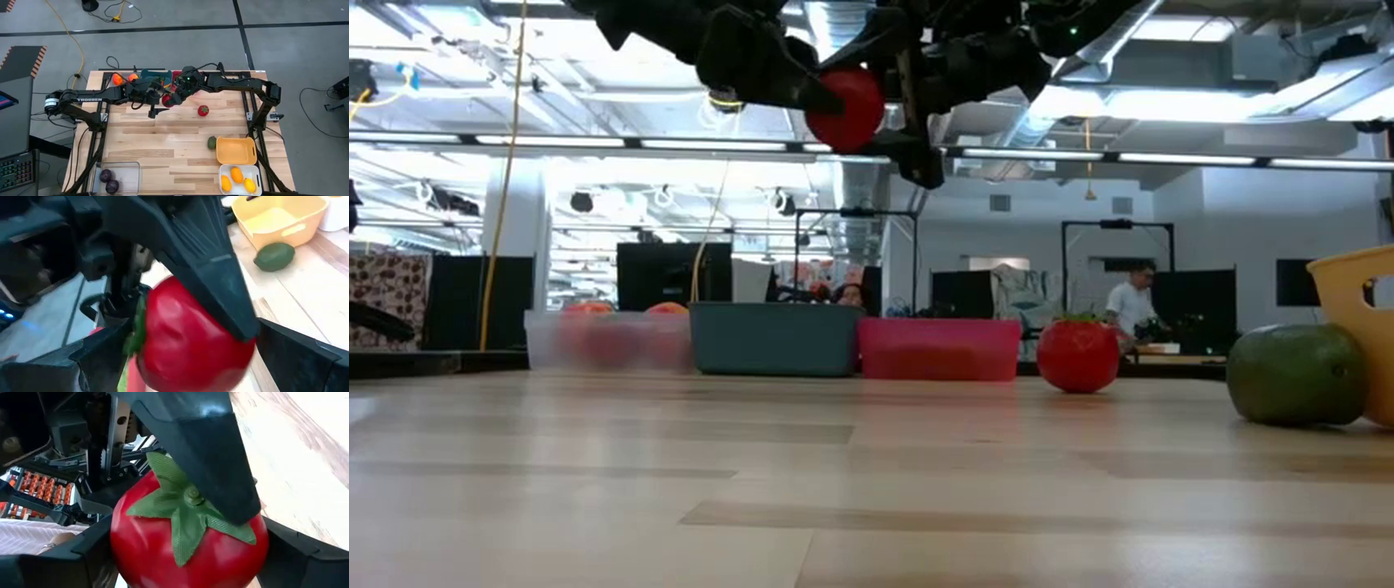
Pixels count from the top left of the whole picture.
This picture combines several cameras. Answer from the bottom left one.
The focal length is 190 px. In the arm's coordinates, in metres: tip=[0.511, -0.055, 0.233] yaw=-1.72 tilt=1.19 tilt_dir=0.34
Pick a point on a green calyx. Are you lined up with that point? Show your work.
Green calyx: pixel (187, 514)
Going straight down, the gripper lands at: (314, 566)
Gap right in the image ≈ 0.030 m (measured in the arm's xy plane; from this camera angle, the point appears left of the landing spot)
Gap up in the image ≈ -0.018 m (measured in the arm's xy plane; from this camera angle, the point appears above the landing spot)
Image right, in the arm's axes = (cos(yaw), sin(yaw)) = (cos(-1.72), sin(-1.72)) = (-0.149, -0.989)
Image up, in the arm's axes = (-sin(yaw), cos(yaw)) = (0.989, -0.149)
Move = gap right · image right + gap up · image up = 0.030 · (-0.149, -0.989) + (-0.018) · (0.989, -0.149) = (-0.022, -0.027) m
Goal = tip + move = (0.511, -0.055) + (-0.022, -0.027) = (0.489, -0.082) m
Distance to move = √((-0.022)² + (-0.027)²) = 0.035 m
Lined up (within 0.02 m)? 0.035 ≥ 0.02, so no
